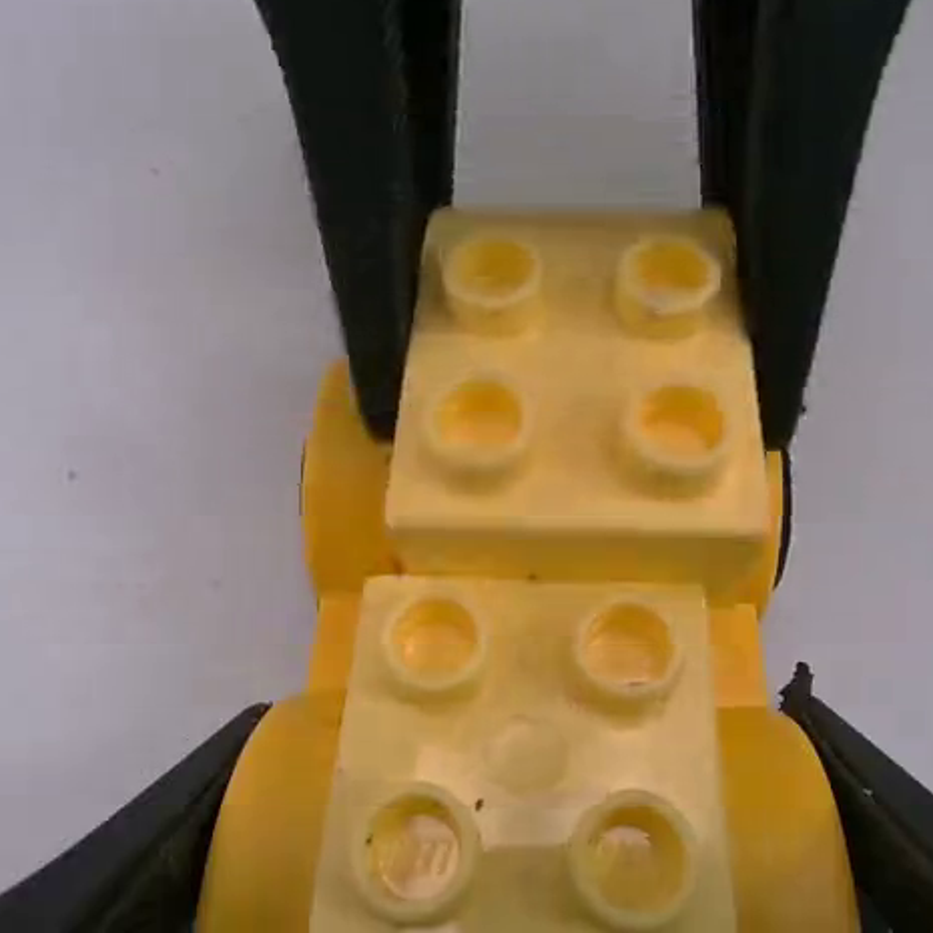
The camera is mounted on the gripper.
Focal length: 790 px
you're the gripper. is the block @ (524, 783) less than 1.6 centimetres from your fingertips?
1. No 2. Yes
1.

